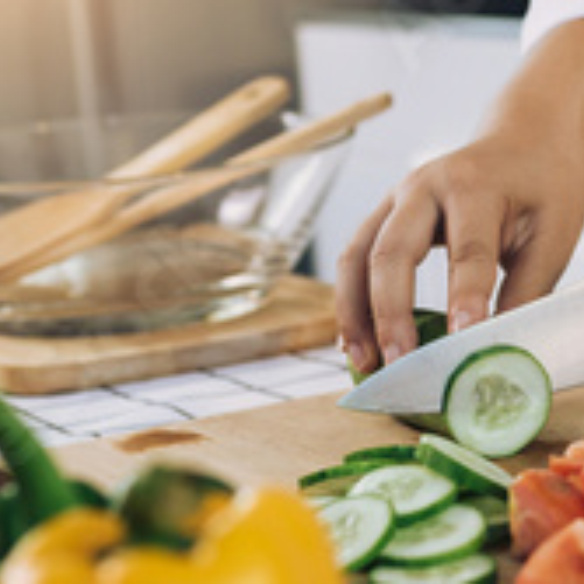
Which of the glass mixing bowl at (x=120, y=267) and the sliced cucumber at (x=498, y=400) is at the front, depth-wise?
sliced cucumber
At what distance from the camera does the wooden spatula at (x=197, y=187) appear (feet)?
5.0
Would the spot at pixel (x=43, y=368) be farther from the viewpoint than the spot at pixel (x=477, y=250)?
Yes
